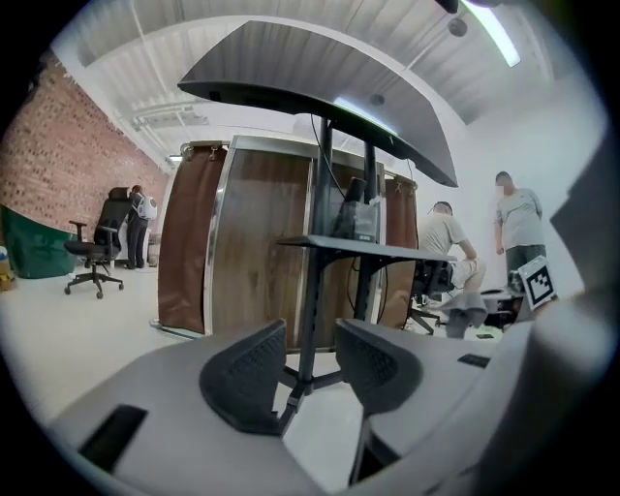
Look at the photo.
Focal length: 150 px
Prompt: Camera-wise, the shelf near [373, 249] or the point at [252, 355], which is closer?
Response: The point at [252, 355] is closest.

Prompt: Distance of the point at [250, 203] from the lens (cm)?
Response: Roughly 57.2 cm from the viewpoint.

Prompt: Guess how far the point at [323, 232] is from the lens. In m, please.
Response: It's about 0.445 m away.

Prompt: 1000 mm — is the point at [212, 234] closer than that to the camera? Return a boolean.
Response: true

